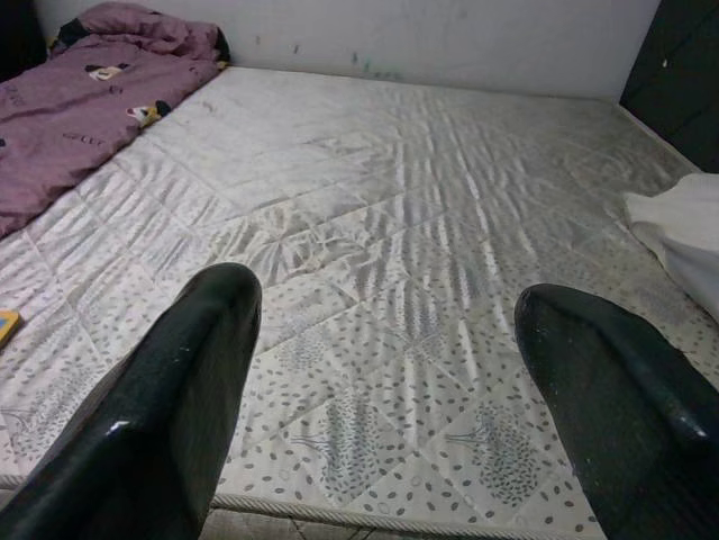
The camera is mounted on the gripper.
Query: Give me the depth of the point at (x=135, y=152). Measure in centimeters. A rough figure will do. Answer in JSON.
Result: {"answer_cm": 92}
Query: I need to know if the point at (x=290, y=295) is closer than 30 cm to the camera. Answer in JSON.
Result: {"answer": false}
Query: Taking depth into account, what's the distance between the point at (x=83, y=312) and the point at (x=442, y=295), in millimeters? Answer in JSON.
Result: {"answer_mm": 464}
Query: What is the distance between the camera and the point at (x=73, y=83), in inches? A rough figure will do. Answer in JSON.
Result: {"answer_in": 44}
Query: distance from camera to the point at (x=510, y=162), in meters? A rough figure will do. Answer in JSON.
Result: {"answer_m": 1.02}
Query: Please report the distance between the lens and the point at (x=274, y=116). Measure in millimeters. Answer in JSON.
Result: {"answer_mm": 1119}
